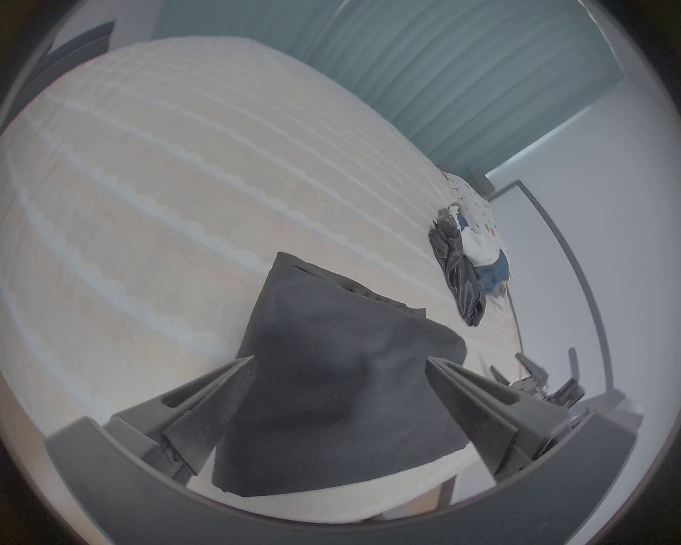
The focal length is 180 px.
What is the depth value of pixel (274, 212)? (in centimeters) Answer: It's 18.8 cm away.
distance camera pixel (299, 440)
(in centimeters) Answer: Looks like 10.1 cm.
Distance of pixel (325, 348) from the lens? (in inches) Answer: 5.7 in from the camera.
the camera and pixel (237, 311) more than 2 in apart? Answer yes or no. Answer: Yes
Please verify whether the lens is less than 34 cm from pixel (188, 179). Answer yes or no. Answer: Yes
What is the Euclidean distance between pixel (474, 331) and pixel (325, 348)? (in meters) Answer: Around 0.410 m.
